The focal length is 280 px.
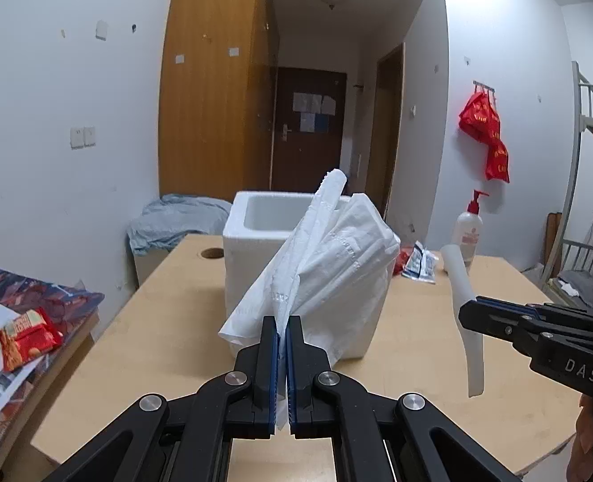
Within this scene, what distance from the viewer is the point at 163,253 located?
51.66 inches

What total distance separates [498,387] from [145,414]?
15.90 inches

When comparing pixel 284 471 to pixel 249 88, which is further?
pixel 249 88

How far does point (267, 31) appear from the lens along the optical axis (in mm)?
2016

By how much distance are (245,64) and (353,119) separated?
2.84 meters

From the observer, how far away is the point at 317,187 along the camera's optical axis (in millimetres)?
4263

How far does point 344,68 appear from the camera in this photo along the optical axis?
140.70 inches

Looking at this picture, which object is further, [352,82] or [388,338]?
[352,82]

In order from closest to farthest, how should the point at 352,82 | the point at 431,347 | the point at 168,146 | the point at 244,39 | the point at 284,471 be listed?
the point at 284,471 → the point at 431,347 → the point at 244,39 → the point at 168,146 → the point at 352,82

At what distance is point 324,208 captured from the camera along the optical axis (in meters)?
0.15

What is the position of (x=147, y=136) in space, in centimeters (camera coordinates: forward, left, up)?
(143.3, 90.4, 65.7)

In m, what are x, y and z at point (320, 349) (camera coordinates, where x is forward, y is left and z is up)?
(0.096, -0.009, -0.040)

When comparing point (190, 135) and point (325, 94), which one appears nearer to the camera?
point (190, 135)

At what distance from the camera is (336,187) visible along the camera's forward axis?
0.541 ft

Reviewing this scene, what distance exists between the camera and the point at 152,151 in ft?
5.02

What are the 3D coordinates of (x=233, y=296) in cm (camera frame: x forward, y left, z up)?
(26.3, 6.2, -5.5)

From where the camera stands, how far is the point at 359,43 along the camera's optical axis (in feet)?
10.92

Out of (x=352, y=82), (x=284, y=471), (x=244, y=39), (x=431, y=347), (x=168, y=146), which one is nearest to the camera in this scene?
(x=284, y=471)

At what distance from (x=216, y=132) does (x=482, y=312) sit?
1.73m

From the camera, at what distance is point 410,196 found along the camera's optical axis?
80.41 inches

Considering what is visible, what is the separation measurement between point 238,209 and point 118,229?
1261 millimetres

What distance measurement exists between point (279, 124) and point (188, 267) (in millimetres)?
3859

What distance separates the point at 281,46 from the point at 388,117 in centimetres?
211.6
